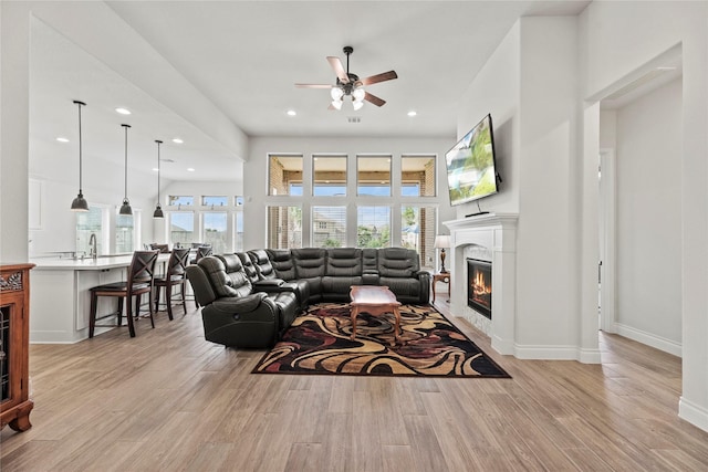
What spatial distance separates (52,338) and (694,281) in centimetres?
587

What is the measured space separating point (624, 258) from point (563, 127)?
2.00 m

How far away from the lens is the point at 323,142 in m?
7.05

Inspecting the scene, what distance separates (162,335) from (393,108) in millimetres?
4742

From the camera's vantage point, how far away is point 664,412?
220cm

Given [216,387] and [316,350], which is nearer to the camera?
[216,387]

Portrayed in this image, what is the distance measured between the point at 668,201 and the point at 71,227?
9.98 metres

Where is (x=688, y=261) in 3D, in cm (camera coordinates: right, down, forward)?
(220, 17, 213)

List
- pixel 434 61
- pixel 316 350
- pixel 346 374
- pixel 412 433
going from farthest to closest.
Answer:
1. pixel 434 61
2. pixel 316 350
3. pixel 346 374
4. pixel 412 433

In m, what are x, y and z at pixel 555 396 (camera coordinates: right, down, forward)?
(1.52, 1.21, 2.45)

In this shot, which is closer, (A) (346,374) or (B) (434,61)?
(A) (346,374)

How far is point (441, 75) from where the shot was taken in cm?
436

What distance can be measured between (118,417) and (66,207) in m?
6.64

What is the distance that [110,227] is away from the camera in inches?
325

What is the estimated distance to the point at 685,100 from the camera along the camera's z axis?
2178 millimetres

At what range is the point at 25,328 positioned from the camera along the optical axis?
2.03m

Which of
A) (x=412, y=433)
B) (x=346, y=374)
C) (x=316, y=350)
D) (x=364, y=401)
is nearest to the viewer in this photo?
(x=412, y=433)

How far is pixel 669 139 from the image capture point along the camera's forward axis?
3480mm

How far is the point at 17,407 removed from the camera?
1936 millimetres

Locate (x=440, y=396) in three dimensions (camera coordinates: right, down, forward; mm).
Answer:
(654, 1209, 2447)

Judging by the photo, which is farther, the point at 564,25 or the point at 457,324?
the point at 457,324

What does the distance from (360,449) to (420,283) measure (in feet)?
13.4

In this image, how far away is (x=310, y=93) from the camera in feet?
16.0
